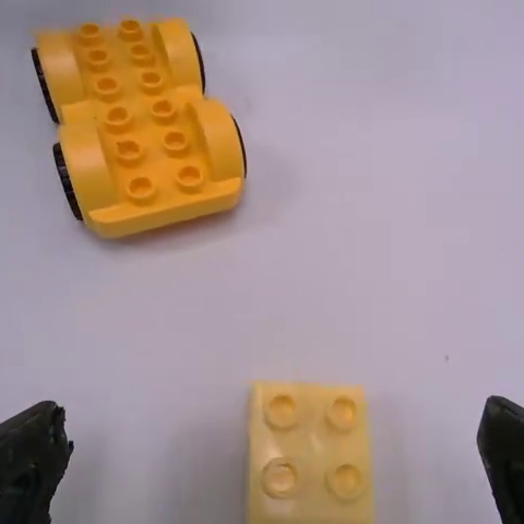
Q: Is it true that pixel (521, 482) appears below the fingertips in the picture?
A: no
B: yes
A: B: yes
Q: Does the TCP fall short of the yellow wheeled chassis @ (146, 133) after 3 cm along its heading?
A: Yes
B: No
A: A: Yes
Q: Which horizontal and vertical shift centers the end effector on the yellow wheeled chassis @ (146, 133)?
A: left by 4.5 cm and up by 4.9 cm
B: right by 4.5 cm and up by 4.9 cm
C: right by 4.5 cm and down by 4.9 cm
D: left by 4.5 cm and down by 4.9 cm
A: A: left by 4.5 cm and up by 4.9 cm
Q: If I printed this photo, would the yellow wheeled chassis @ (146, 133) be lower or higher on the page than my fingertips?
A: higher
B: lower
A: A: higher
